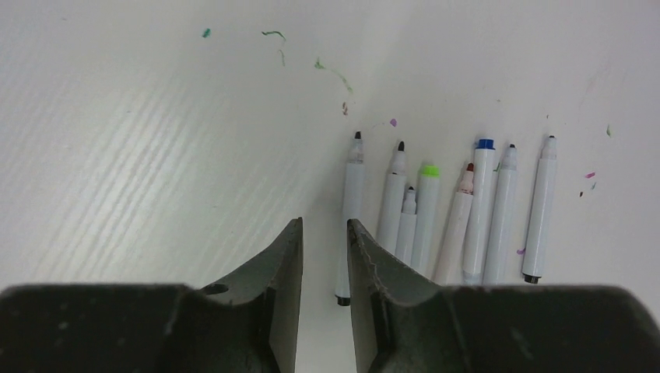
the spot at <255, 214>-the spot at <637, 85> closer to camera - the spot at <255, 214>
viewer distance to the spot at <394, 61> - 0.17 m
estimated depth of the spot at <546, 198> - 0.19 m
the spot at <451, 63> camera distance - 0.18 m
